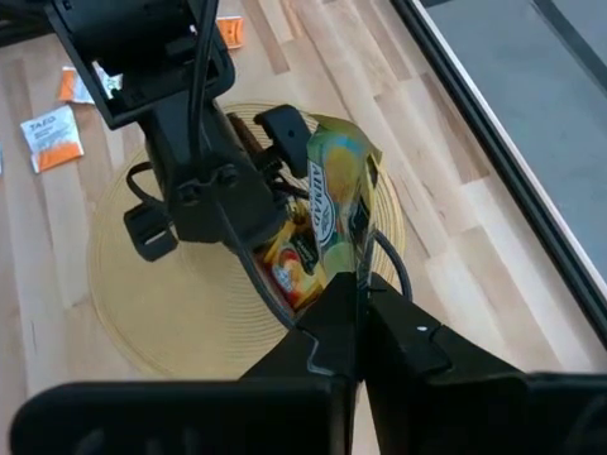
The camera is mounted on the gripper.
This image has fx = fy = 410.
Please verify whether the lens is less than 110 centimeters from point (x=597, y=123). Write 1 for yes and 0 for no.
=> 0
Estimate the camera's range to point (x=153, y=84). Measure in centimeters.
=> Around 24.3 centimeters
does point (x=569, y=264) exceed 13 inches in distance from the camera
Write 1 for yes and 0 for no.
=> 1
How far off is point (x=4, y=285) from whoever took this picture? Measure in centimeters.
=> Around 48.5 centimeters
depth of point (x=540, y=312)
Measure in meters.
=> Around 0.436 meters
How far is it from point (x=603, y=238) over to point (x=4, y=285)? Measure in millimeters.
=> Around 1588 millimeters
